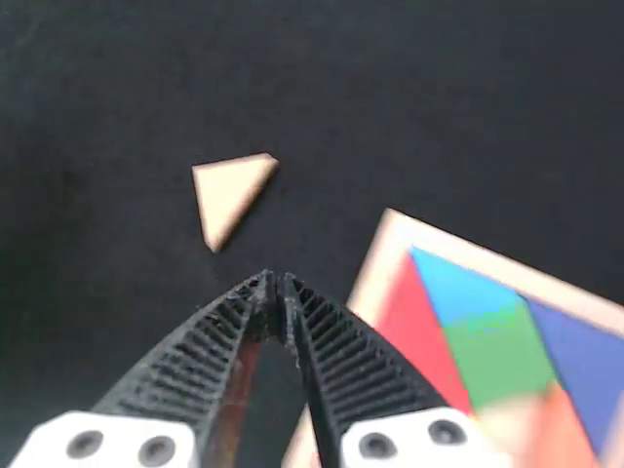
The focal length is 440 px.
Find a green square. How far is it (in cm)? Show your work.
Position in the image: (503, 363)
Opposite edges: (485, 315), (516, 395)
Span in the image = √((516 - 485)² + (395 - 315)²) = 86 px
True span ≈ 3.3 cm
Depth = focal length × true span / span in the image = 440 × 3.3 / 86 = 16.9 cm
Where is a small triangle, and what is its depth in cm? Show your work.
Position in the image: (462, 294)
Opposite edges: (443, 326), (467, 269)
Span in the image = √((467 - 443)² + (326 - 269)²) = 62 px
True span ≈ 2.6 cm
Depth = focal length × true span / span in the image = 440 × 2.6 / 62 = 18.5 cm
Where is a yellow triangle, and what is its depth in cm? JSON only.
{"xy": [228, 184], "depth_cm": 20.1}
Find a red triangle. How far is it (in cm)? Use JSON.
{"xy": [408, 326], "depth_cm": 18.6}
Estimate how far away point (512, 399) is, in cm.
18.3
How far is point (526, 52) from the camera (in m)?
0.20
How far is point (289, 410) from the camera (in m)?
0.19
